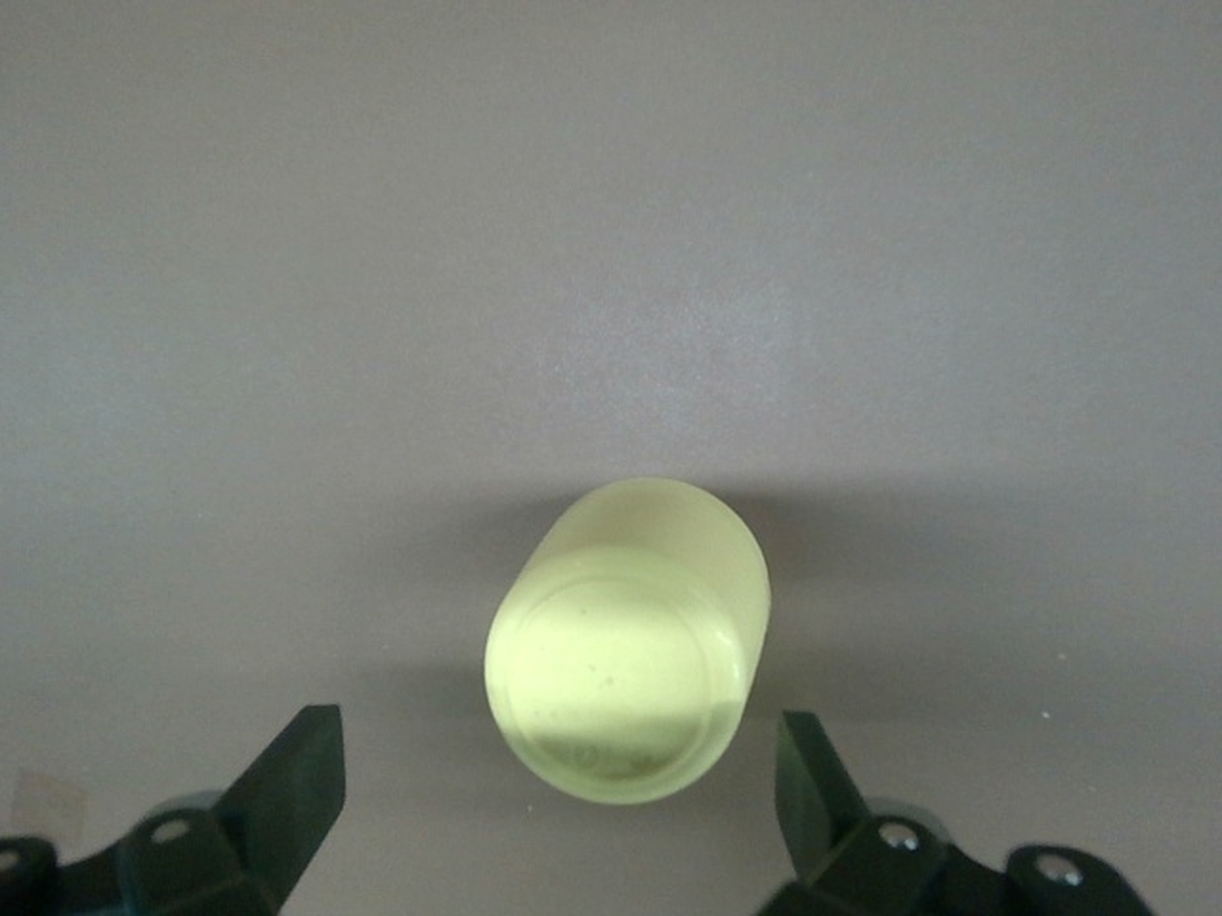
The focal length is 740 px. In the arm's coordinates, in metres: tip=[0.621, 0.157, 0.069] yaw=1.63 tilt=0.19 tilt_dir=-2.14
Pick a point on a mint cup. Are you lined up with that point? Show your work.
Mint cup: pixel (625, 638)
Spot straight below the gripper: (567, 729)
Error right in the image ≈ 0.014 m
Error up in the image ≈ 0.023 m
Image right, in the arm's axes = (cos(yaw), sin(yaw)) = (cos(1.63), sin(1.63)) = (-0.059, 0.998)
Image up, in the arm's axes = (-sin(yaw), cos(yaw)) = (-0.998, -0.059)
Move = error right * image right + error up * image up = 0.014 * (-0.059, 0.998) + 0.023 * (-0.998, -0.059) = (-0.024, 0.013) m
Target = tip + move = (0.621, 0.157) + (-0.024, 0.013) = (0.597, 0.170) m
Length of the move = sqrt((-0.024)^2 + 0.013^2) = 0.027 m
Lined up (within 0.02 m)? 0.027 >= 0.02, so no
